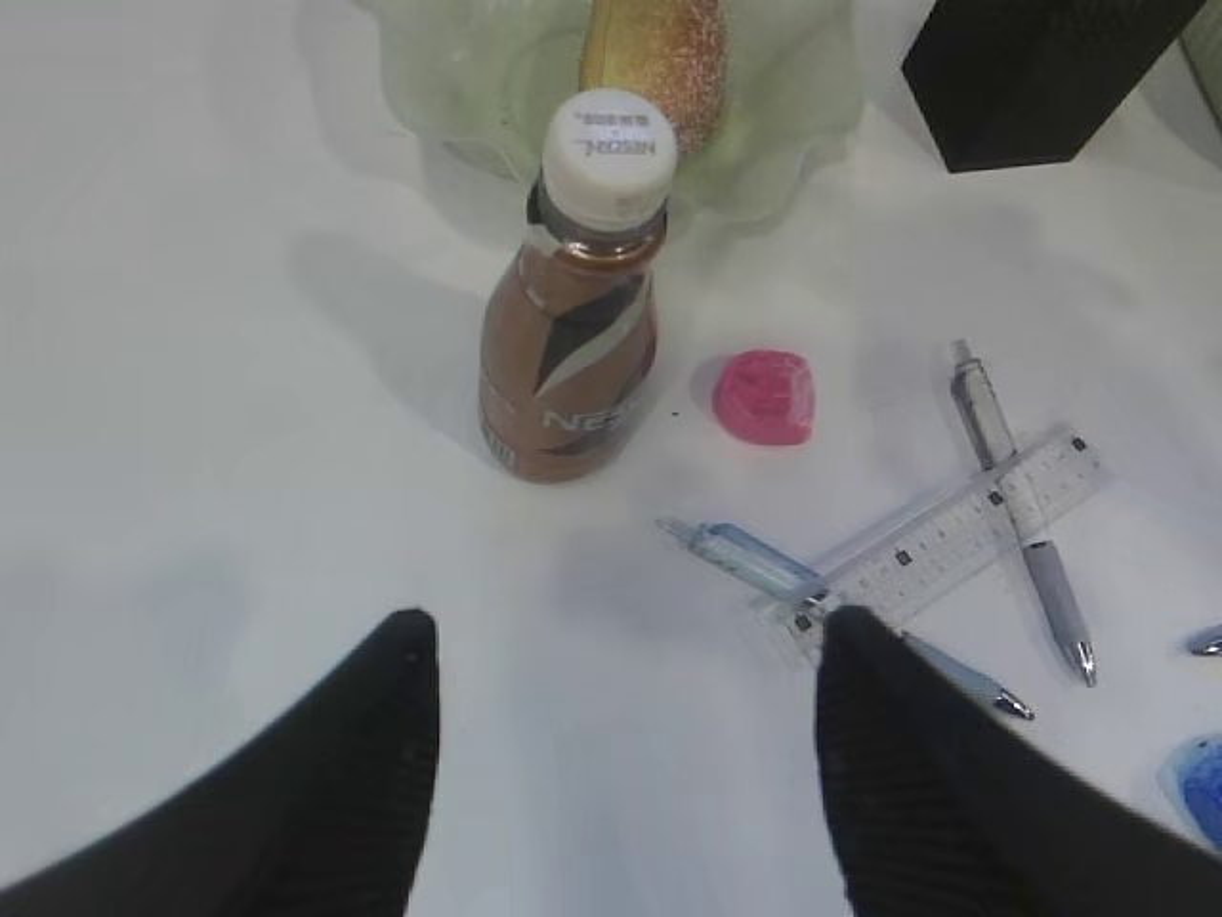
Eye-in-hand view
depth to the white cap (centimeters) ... 22
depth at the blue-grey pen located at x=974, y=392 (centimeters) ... 40
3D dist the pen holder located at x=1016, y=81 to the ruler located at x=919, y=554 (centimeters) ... 22
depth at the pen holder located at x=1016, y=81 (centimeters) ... 41
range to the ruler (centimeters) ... 36
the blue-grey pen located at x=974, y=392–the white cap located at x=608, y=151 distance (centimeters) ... 24
